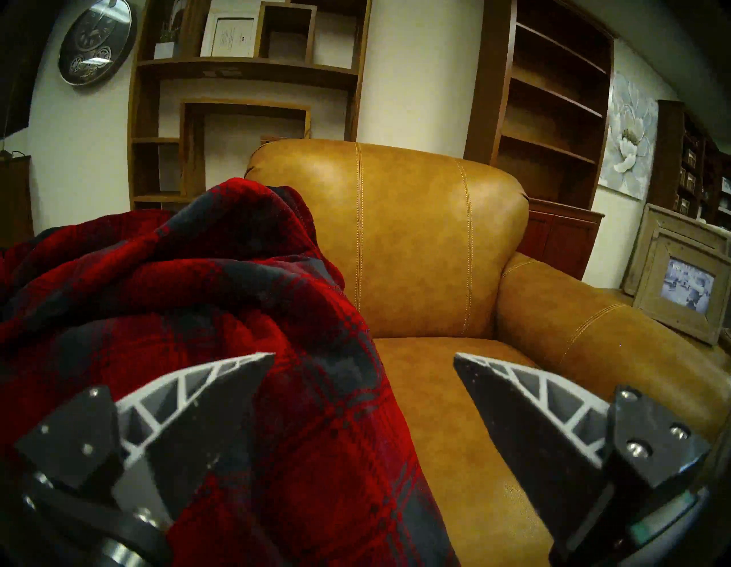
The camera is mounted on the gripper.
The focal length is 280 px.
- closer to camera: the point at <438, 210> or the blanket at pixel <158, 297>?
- The blanket at pixel <158, 297> is in front.
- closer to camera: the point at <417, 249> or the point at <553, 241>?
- The point at <417, 249> is in front.
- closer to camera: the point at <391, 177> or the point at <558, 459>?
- The point at <558, 459> is in front.
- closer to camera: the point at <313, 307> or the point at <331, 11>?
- The point at <313, 307> is in front.
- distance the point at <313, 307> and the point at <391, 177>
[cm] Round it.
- About 54 centimetres apart.
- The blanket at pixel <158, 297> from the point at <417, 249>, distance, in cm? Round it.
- It's about 55 centimetres.
